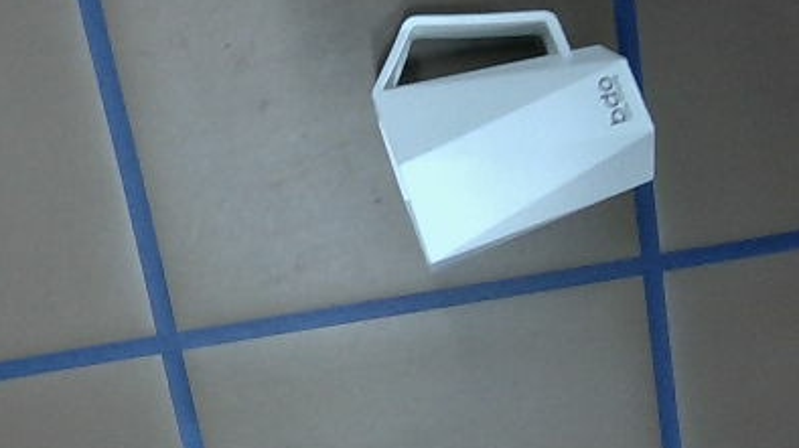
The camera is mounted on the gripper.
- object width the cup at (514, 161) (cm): 10.7
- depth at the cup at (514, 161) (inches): 14.9
